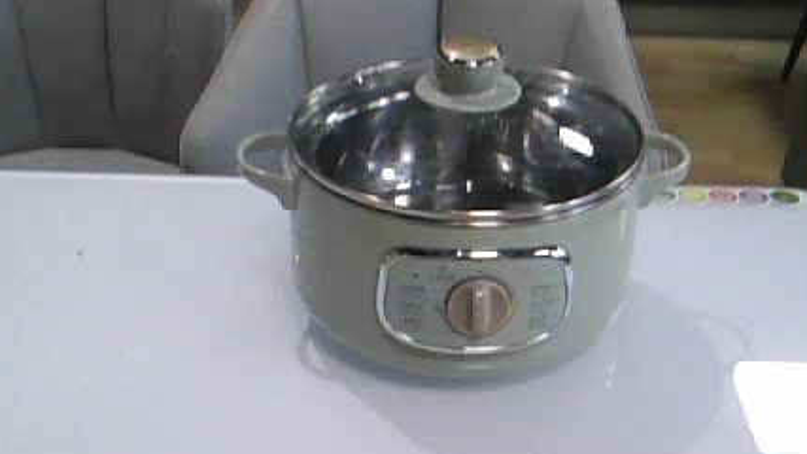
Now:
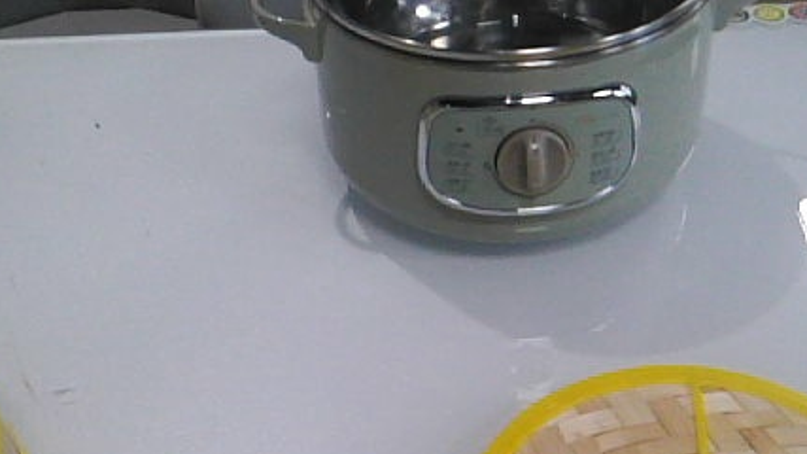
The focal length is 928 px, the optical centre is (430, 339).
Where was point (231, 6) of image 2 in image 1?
[214, 156]
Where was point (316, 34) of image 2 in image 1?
[293, 187]
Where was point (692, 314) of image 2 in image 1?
[618, 453]
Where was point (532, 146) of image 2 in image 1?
[478, 294]
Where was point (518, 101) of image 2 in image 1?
[468, 254]
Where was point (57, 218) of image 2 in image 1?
[34, 335]
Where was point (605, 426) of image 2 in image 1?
out of view
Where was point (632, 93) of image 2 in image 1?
[567, 254]
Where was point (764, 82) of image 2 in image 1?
[687, 253]
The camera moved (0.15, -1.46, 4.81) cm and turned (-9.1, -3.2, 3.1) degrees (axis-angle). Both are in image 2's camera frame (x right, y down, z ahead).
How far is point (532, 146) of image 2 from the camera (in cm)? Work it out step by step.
Match in image 1: (478, 294)
Lens distortion: small
Without the rotation = (478, 294) rotated by (9.1, 3.2, -3.1) degrees = (525, 139)
Parallax in x = 525 - 532 = -7 px, too small to triangulate
Depth by eye ≈ 49.3 cm
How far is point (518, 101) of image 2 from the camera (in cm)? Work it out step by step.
Match in image 1: (468, 254)
Lens distortion: small
Without the rotation = (468, 254) rotated by (9.1, 3.2, -3.1) degrees = (513, 98)
Parallax in x = 513 - 518 = -5 px, too small to triangulate
Depth by eye ≈ 48.1 cm
